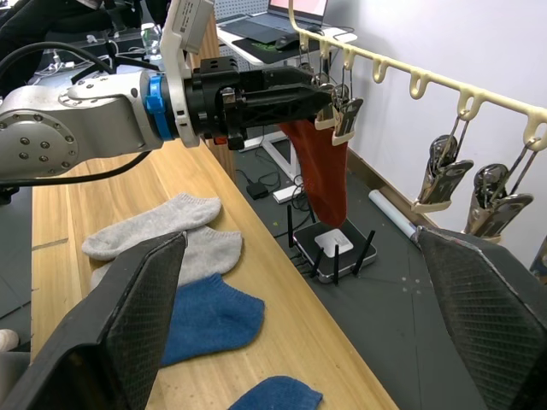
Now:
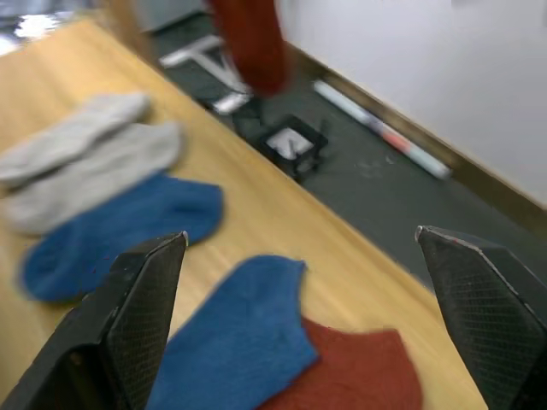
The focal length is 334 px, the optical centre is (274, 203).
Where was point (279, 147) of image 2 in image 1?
[326, 246]
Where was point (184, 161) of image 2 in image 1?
[237, 268]
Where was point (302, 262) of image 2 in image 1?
[321, 395]
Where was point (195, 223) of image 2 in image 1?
[237, 331]
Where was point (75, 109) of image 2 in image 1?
[162, 202]
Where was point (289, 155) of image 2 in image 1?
[333, 255]
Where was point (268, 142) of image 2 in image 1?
[316, 239]
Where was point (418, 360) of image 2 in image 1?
out of view
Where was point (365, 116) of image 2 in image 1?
[413, 232]
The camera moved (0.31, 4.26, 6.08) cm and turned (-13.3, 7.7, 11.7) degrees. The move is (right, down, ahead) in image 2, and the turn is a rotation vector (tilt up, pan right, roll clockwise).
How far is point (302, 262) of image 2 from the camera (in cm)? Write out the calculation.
In image 1: (321, 395)
Lens distortion: small
Without the rotation = (321, 395) rotated by (13.3, -7.7, -11.7) degrees = (300, 294)
Parallax in y = 294 − 262 = 32 px
Pixels from centre = 294 − 203 = 91 px
Depth = (focal length × move down − pixels from centre × move ahead) ÷ parallax = (334 × 4.26 − 91 × 6.08) ÷ 32 = (1422.84 − 553.28) ÷ 32 = 869.56 ÷ 32 = 27.2 cm
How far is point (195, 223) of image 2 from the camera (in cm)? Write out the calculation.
In image 1: (237, 331)
Lens distortion: small
Without the rotation = (237, 331) rotated by (13.3, -7.7, -11.7) degrees = (213, 259)
Parallax in y = 259 − 223 = 36 px
Pixels from centre = 259 − 203 = 56 px
Depth = (focal length × move down − pixels from centre × move ahead) ÷ parallax = (334 × 4.26 − 56 × 6.08) ÷ 36 = (1422.84 − 340.48) ÷ 36 = 1082.36 ÷ 36 = 30.1 cm
